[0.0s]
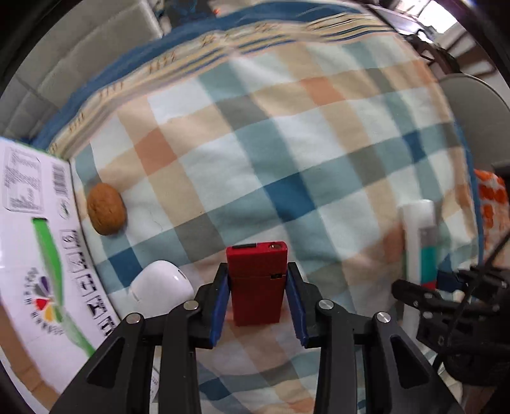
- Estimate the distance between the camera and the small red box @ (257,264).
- Approximately 10.5 centimeters.
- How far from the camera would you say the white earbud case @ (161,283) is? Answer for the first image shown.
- Approximately 12.0 centimeters.
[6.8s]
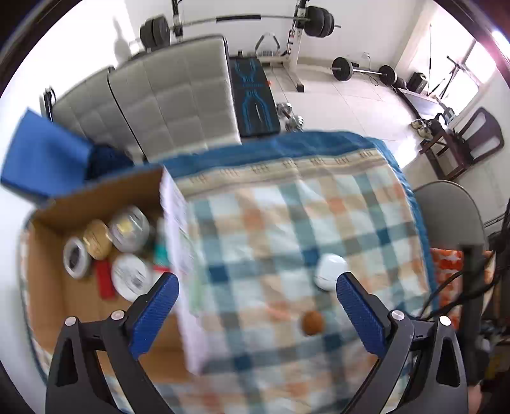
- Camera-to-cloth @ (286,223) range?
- Approximately 29.2 centimeters.
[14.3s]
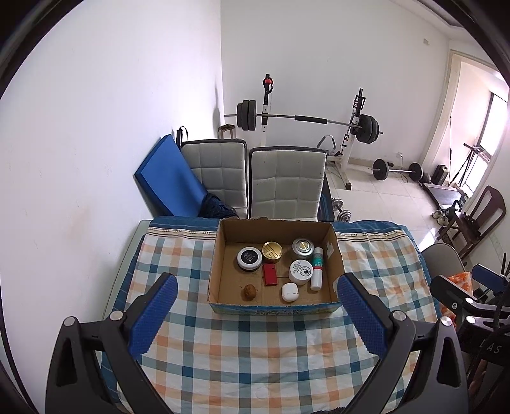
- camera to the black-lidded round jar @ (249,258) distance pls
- Approximately 55.4 centimeters.
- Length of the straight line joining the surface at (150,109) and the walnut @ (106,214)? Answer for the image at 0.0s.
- Approximately 9.2 centimeters.
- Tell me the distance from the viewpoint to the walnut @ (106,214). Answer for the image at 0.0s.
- Approximately 12.0 centimeters.
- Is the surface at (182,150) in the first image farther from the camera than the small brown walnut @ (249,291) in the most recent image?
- Nope.
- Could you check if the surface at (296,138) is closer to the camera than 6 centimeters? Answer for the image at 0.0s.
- Nope.
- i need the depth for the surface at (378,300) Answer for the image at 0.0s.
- Approximately 14.2 centimeters.
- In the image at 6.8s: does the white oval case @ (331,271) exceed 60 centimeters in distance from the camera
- Nope.
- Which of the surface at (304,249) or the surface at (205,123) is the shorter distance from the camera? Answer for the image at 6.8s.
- The surface at (304,249).
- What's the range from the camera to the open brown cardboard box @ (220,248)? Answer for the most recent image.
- Approximately 54.9 centimeters.
